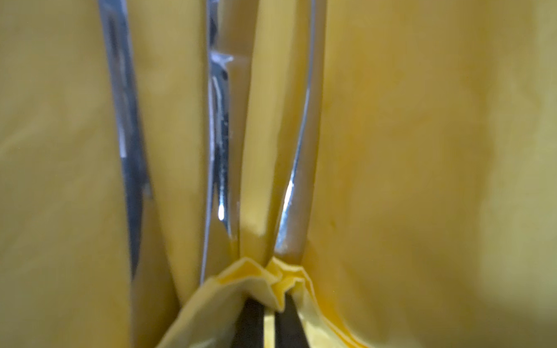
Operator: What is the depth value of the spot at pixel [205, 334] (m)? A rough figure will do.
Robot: 0.08 m
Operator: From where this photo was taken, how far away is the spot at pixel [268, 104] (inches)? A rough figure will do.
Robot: 3 in
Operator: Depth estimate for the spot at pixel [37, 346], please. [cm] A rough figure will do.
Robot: 6 cm
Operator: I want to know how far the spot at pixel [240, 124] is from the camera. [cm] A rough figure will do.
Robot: 7 cm
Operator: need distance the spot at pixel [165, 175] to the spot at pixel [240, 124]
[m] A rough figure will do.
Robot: 0.02 m
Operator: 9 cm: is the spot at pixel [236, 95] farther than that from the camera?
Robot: no
